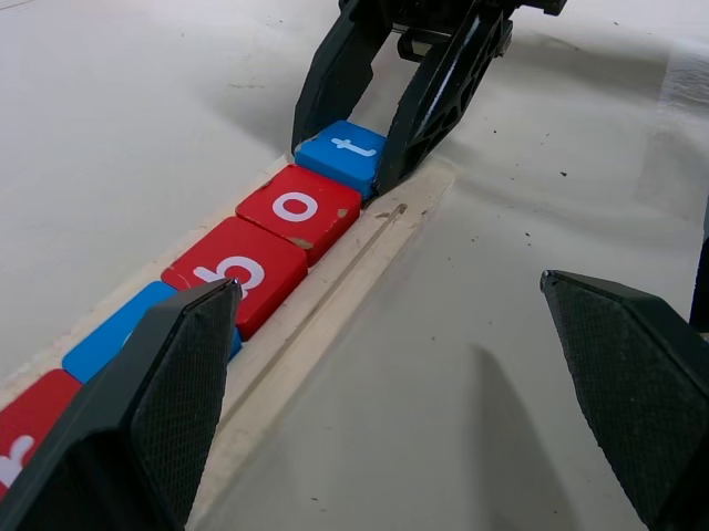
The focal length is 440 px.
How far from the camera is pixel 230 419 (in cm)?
10.3

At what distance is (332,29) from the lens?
0.570ft

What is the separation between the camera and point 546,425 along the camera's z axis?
0.11 meters

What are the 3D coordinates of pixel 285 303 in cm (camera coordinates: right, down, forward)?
(-2.0, 1.1, 12.6)

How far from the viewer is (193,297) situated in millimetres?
86

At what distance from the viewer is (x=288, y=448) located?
0.10 metres

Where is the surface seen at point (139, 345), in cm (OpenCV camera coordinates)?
(-3.4, 1.2, 6.8)

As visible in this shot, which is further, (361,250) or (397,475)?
(361,250)

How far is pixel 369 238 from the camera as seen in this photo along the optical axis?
145mm

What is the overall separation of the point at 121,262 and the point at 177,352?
0.09 meters

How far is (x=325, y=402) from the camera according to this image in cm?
11.1

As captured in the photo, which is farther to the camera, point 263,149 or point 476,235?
point 263,149

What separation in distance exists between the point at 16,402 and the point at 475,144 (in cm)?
17.8

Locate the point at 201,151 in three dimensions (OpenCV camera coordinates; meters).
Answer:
(-0.064, -0.048, 0.181)

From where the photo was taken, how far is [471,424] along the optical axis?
4.28 inches

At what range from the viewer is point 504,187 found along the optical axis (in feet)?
0.56

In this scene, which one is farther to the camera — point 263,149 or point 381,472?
point 263,149

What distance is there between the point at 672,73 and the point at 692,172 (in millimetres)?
98

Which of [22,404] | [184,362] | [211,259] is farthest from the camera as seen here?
[211,259]

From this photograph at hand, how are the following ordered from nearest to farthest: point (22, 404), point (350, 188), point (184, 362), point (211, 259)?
point (184, 362)
point (22, 404)
point (211, 259)
point (350, 188)

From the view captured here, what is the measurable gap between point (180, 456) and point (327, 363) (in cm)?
5.3

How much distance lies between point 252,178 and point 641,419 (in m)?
0.15

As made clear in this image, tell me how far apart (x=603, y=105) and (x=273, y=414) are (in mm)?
215
